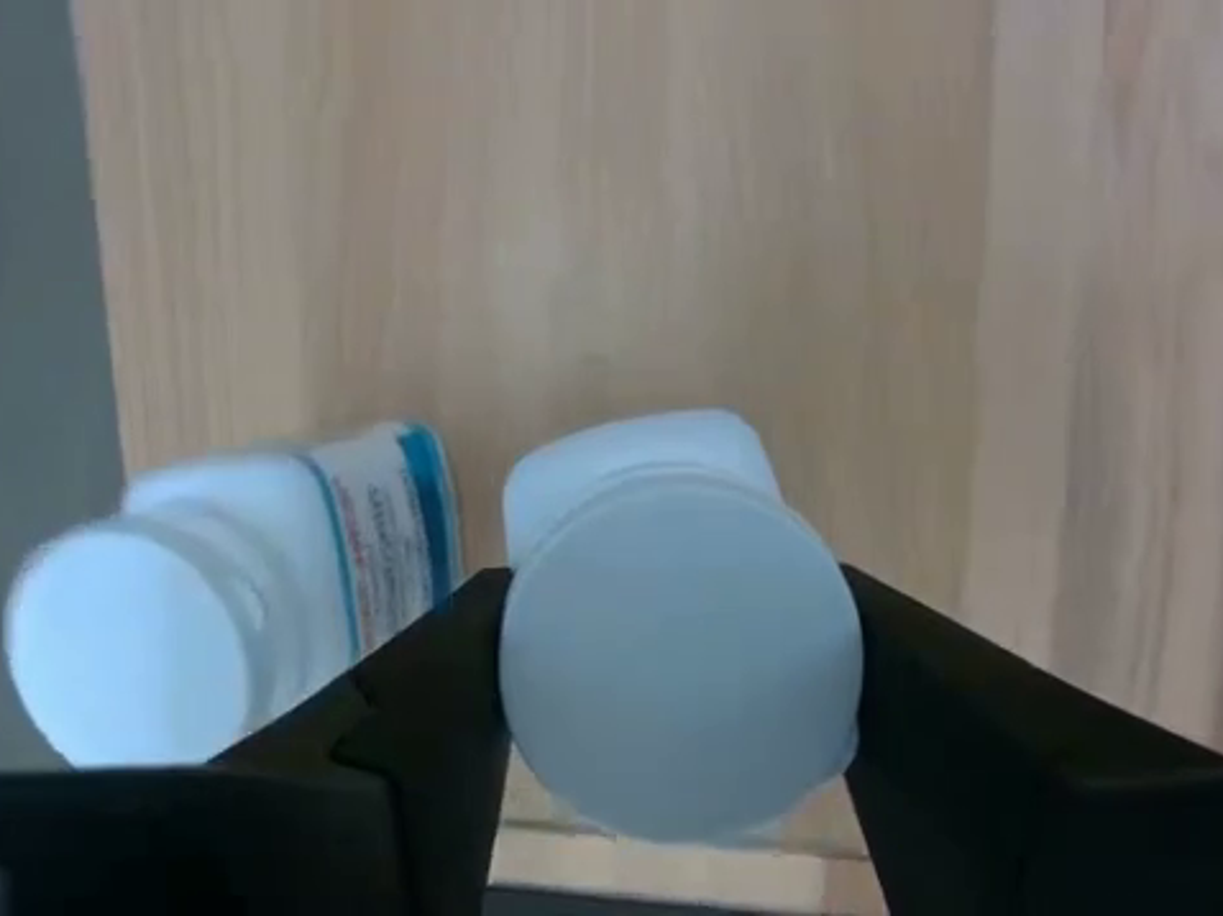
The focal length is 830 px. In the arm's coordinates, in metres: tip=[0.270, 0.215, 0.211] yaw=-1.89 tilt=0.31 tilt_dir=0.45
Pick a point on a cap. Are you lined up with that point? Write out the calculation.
Cap: pixel (523, 597)
Going straight down, the gripper lands at: (660, 608)
Gap right in the image ≈ -0.011 m
Gap up in the image ≈ 0.009 m
Image right, in the arm's axes = (cos(yaw), sin(yaw)) = (cos(-1.89), sin(-1.89)) = (-0.314, -0.949)
Image up, in the arm's axes = (-sin(yaw), cos(yaw)) = (0.949, -0.314)
Move = gap right × image right + gap up × image up = -0.011 × (-0.314, -0.949) + 0.009 × (0.949, -0.314) = (0.012, 0.008) m
Target = tip + move = (0.270, 0.215) + (0.012, 0.008) = (0.282, 0.223) m
Distance to move = √(0.012² + 0.008²) = 0.014 m
Lined up (within 0.02 m)? 0.014 < 0.02, so yes
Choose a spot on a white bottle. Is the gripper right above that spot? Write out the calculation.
White bottle: pixel (681, 653)
Going straight down, the gripper lands at: (660, 608)
Gap right in the image ≈ 0.005 m
Gap up in the image ≈ 0.003 m
Image right, in the arm's axes = (cos(yaw), sin(yaw)) = (cos(-1.89), sin(-1.89)) = (-0.314, -0.949)
Image up, in the arm's axes = (-sin(yaw), cos(yaw)) = (0.949, -0.314)
Move = gap right × image right + gap up × image up = 0.005 × (-0.314, -0.949) + 0.003 × (0.949, -0.314) = (0.001, -0.006) m
Target = tip + move = (0.270, 0.215) + (0.001, -0.006) = (0.271, 0.209) m
Distance to move = √(0.001² + (-0.006)²) = 0.006 m
Lined up (within 0.02 m)? 0.006 < 0.02, so yes
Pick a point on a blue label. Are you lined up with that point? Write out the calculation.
Blue label: pixel (431, 507)
Going straight down, the gripper lands at: (660, 608)
Gap right in the image ≈ -0.054 m
Gap up in the image ≈ 0.003 m
Image right, in the arm's axes = (cos(yaw), sin(yaw)) = (cos(-1.89), sin(-1.89)) = (-0.314, -0.949)
Image up, in the arm's axes = (-sin(yaw), cos(yaw)) = (0.949, -0.314)
Move = gap right × image right + gap up × image up = -0.054 × (-0.314, -0.949) + 0.003 × (0.949, -0.314) = (0.020, 0.050) m
Target = tip + move = (0.270, 0.215) + (0.020, 0.050) = (0.290, 0.265) m
Distance to move = √(0.020² + 0.050²) = 0.054 m
Lined up (within 0.02 m)? 0.054 ≥ 0.02, so no
